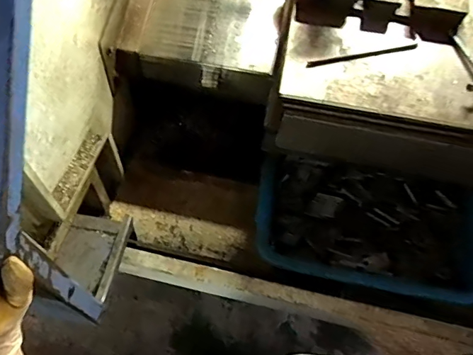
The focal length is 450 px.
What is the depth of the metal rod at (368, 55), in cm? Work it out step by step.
Endpoints: (305, 65), (417, 47)
Actual span ≈ 13.7 cm
Span in the image = √((417 - 305)² + (65 - 47)²) = 113 px
Distance from the camera = focal length × actual span / span in the image = 450 × 13.7 / 113 = 54.6 cm
